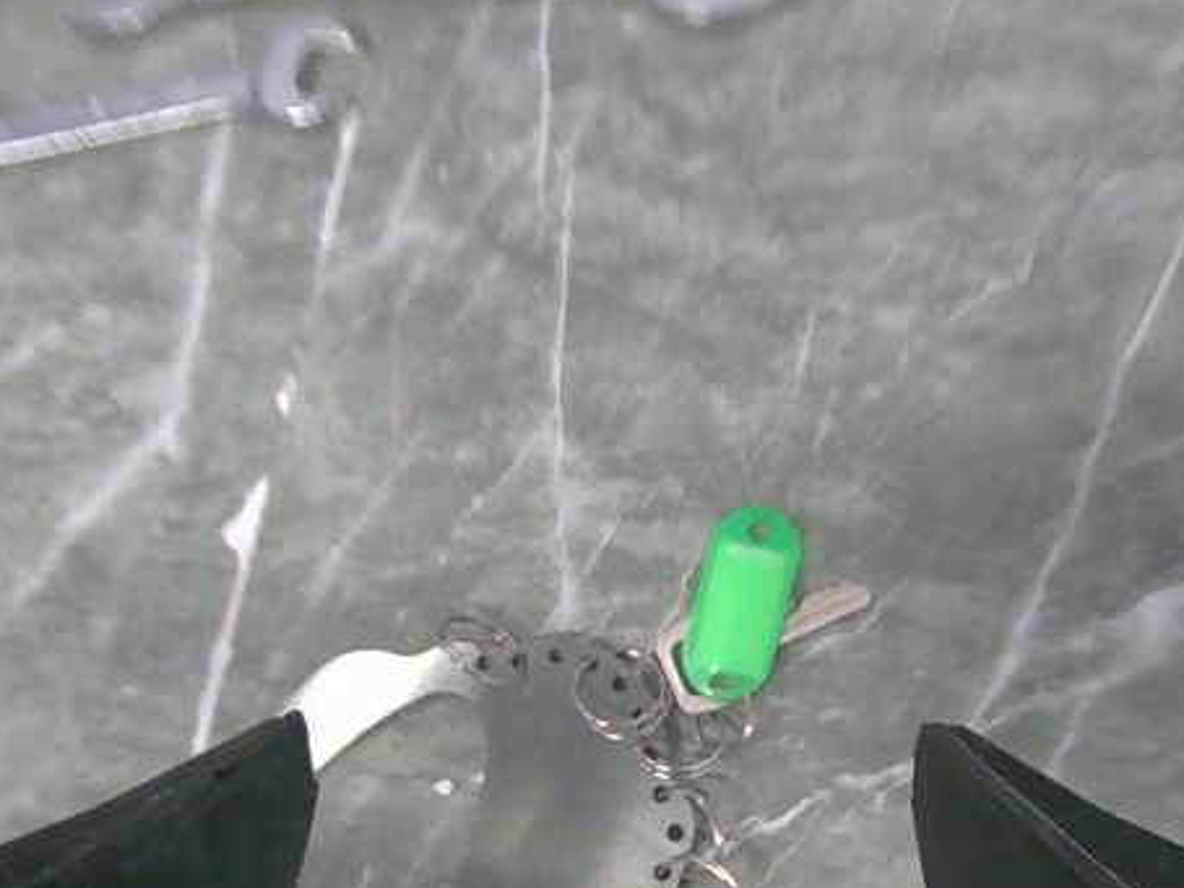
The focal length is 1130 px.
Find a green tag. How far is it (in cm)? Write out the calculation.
Pixel: (748, 579)
Edge pixels: (718, 700), (768, 508)
Apparent size = √((768 − 718)² + (700 − 508)²) = 198 px
Physical size ≈ 4.9 cm
Depth = focal length × physical size ÷ apparent size = 1130 × 4.9 ÷ 198 = 28.0 cm
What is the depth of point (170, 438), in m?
0.315
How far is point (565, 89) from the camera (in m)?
0.310
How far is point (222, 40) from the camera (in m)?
0.333
